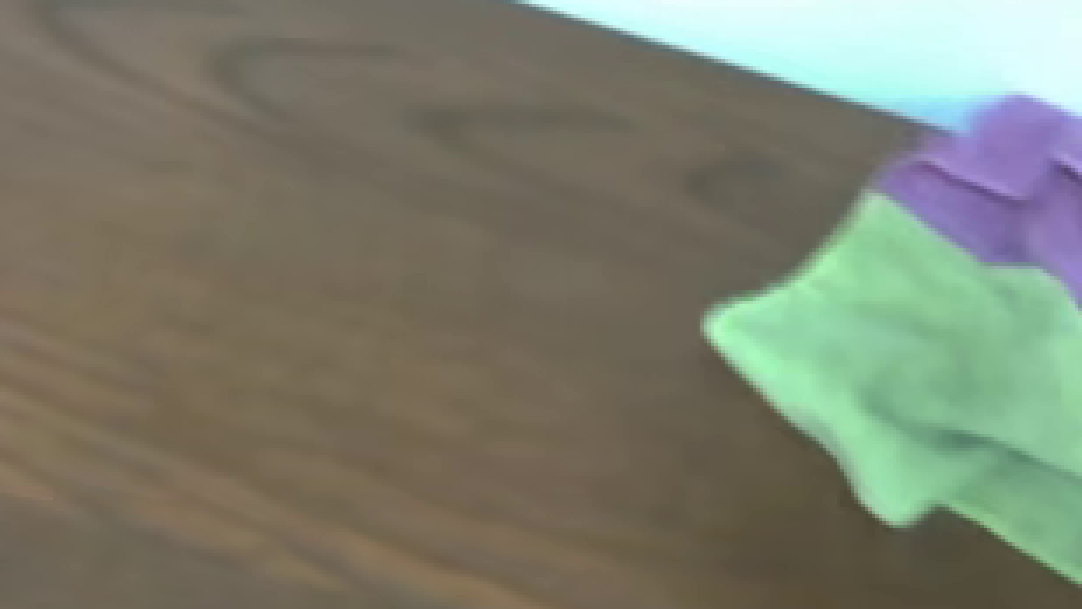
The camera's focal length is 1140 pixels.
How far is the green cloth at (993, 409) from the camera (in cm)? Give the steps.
True size ≈ 11.4 cm
Endpoints: (956, 513), (1043, 273)
Size in pixels = √((1043 - 956)² + (513 - 273)²) = 255 px
Depth = focal length × true size / size in pixels = 1140 × 11.4 / 255 = 51.0 cm
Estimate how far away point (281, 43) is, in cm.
56.6
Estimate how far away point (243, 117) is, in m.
0.538
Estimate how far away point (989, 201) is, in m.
0.565
